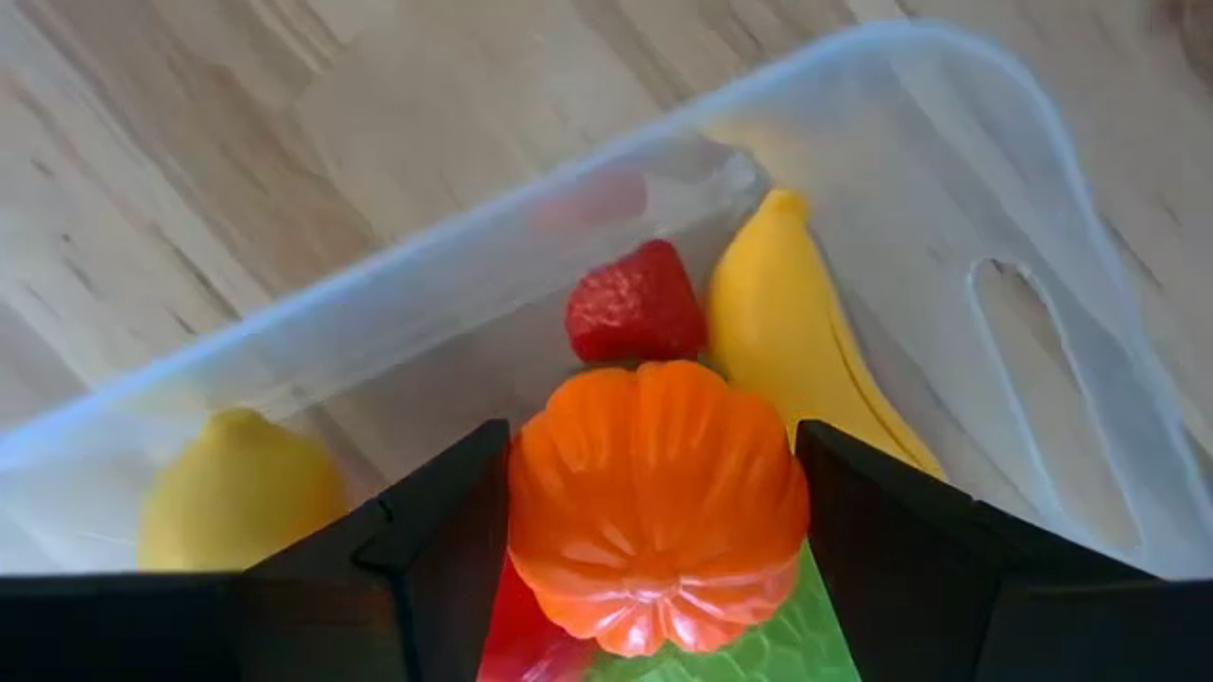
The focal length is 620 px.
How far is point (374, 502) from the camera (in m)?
0.073
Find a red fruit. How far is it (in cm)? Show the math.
Pixel: (633, 315)
Edge pixels: (570, 337), (692, 291)
Size in pixels = sqrt((692 - 570)^2 + (337 - 291)^2) = 130 px
Actual size ≈ 2.9 cm
Depth = focal length * actual size / size in pixels = 620 * 2.9 / 130 = 13.8 cm
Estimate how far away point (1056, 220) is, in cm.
15.6
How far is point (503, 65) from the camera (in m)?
0.151
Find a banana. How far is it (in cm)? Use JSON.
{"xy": [785, 351], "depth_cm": 13.4}
